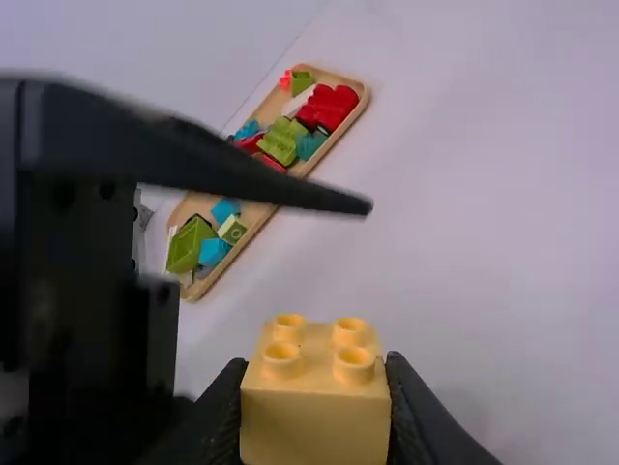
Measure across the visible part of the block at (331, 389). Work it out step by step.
True size ~ 3.1 cm
Edges: (241, 389), (388, 389)
Size in pixels = 388 - 241 = 147 px
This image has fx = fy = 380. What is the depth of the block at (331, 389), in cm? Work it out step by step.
Distance = focal length * true size / size in pixels = 380 * 3.1 / 147 = 8.0 cm
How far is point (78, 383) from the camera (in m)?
0.111
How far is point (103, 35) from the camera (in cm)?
62.6
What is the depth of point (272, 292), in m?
0.415
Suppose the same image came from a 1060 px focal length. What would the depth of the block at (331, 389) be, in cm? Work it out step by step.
Distance = focal length * true size / size in pixels = 1060 * 3.1 / 147 = 22.4 cm
